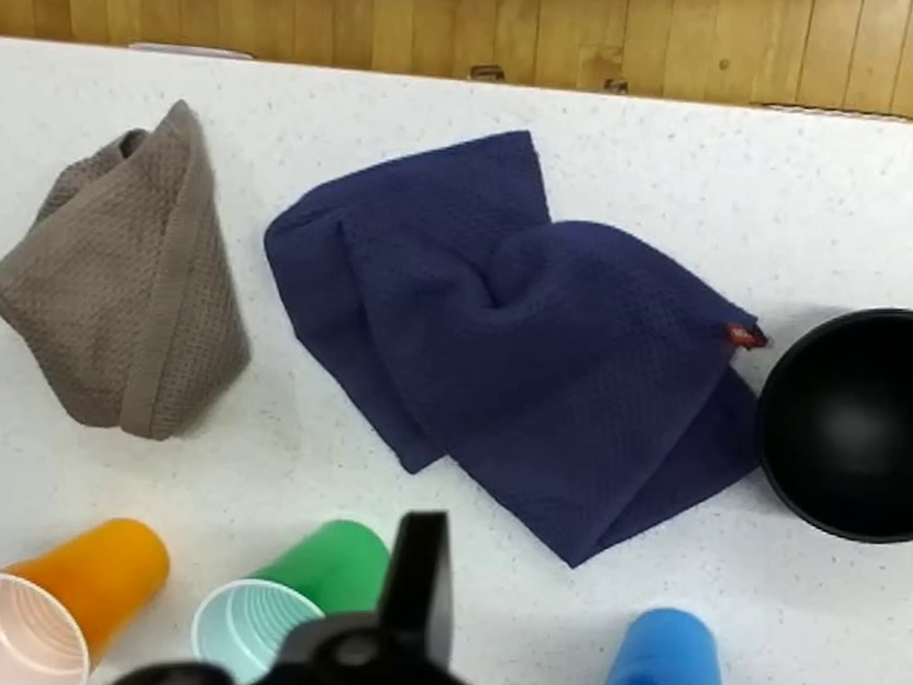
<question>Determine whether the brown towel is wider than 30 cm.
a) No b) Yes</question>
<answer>a</answer>
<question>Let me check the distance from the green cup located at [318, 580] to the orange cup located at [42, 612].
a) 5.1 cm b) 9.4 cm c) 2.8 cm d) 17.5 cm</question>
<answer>d</answer>
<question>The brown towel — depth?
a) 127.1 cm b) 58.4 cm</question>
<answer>b</answer>
